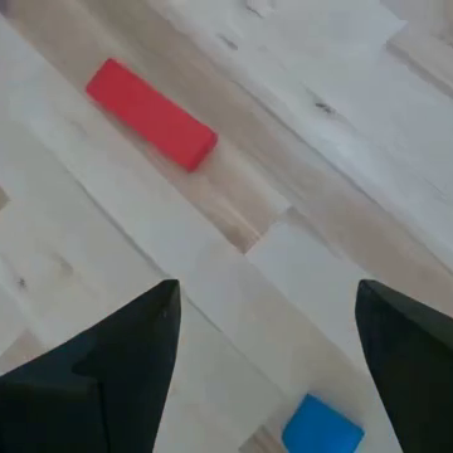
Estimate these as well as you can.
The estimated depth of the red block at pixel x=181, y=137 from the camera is 25.8cm.
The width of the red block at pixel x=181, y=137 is 2.9cm.
